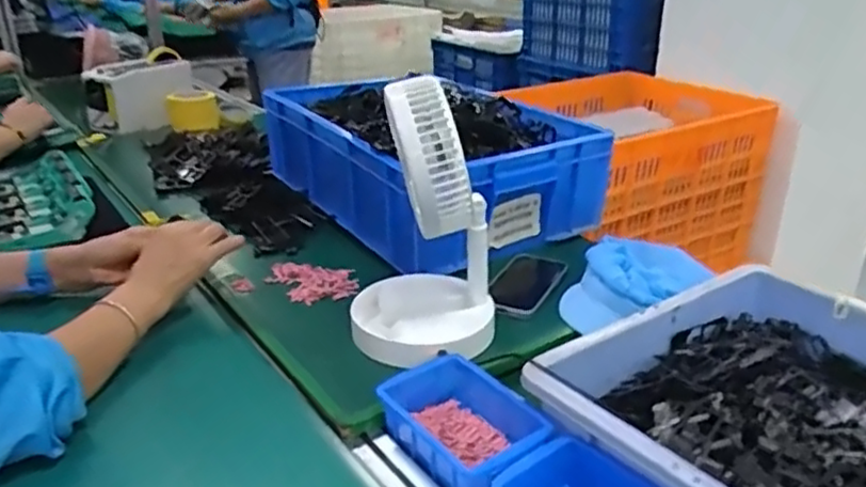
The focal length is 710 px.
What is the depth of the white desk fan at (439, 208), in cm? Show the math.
Endpoints: (419, 75), (419, 365)
Actual size ≈ 30.7 cm
Apparent size = 365 − 75 = 290 px
Depth = focal length × actual size ÷ apparent size = 710 × 30.7 ÷ 290 = 75.2 cm
